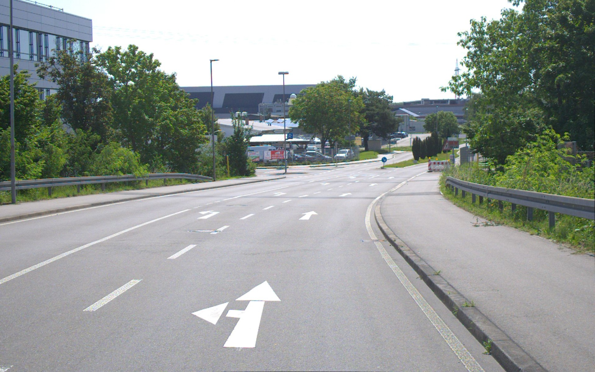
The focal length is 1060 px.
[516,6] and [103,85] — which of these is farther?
[103,85]

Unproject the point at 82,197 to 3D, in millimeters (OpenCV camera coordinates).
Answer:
(-7644, 558, 38088)

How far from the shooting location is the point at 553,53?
3823 centimetres

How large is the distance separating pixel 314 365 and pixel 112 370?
149cm

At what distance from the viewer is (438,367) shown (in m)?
7.82

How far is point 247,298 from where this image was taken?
11.7 meters

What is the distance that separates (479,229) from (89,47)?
3719 centimetres

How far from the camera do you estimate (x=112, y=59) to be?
6294 cm

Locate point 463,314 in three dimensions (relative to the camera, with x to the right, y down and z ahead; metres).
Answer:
(1.65, 1.29, 10.46)

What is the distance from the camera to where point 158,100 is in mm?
63411

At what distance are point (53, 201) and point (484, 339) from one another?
27450mm

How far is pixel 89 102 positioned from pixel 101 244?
36593 millimetres

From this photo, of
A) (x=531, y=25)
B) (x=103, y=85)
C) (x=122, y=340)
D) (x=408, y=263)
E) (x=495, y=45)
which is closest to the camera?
(x=122, y=340)

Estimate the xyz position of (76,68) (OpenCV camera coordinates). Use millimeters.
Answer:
(-11207, -5807, 54325)

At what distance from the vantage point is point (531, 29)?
37.3 meters

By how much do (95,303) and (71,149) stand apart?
32659 mm

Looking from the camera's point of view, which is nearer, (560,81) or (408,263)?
(408,263)

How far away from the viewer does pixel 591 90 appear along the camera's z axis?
32600mm

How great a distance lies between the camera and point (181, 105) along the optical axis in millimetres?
71150

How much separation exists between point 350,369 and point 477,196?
83.3 feet

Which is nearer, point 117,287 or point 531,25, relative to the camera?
point 117,287

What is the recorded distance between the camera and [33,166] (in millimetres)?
40644

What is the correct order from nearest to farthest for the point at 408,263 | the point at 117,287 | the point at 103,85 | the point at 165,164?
the point at 117,287, the point at 408,263, the point at 103,85, the point at 165,164
